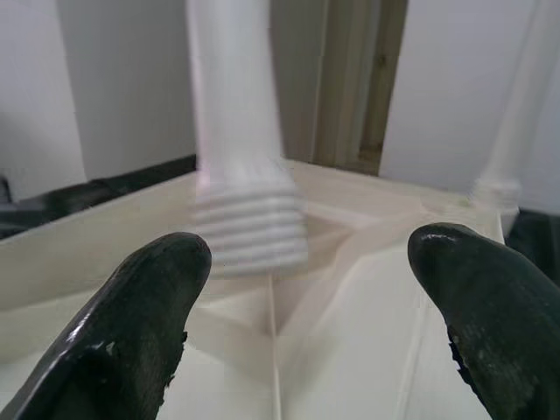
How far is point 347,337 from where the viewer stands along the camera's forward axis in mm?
208

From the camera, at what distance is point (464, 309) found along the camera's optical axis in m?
0.075

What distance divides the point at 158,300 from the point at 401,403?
14.7 cm

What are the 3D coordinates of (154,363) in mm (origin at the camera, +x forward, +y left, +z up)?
(66, 23, -30)

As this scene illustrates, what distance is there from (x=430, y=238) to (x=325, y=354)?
0.420 feet

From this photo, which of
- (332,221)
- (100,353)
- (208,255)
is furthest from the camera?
(332,221)

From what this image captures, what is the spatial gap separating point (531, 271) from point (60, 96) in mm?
1003

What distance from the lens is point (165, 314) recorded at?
0.072 m

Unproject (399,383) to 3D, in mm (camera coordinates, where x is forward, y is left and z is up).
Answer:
(179, -61, -91)

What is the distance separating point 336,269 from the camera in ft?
0.904

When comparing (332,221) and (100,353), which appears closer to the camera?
(100,353)

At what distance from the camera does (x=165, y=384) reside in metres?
0.069

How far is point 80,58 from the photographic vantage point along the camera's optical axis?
83.6cm

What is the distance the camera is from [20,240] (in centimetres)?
24.9

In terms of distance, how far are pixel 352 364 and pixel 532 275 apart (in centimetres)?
14.3

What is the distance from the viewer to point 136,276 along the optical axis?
71 millimetres

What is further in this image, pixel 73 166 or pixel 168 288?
pixel 73 166

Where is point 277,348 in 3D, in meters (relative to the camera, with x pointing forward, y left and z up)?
(0.193, 0.001, -0.078)

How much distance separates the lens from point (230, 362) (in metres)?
0.181

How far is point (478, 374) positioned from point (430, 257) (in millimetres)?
28

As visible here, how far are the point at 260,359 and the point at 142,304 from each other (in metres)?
0.134

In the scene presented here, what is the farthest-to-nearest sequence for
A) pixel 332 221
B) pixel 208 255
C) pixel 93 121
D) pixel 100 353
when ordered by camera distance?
pixel 93 121 > pixel 332 221 > pixel 208 255 > pixel 100 353

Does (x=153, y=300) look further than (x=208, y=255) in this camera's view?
No
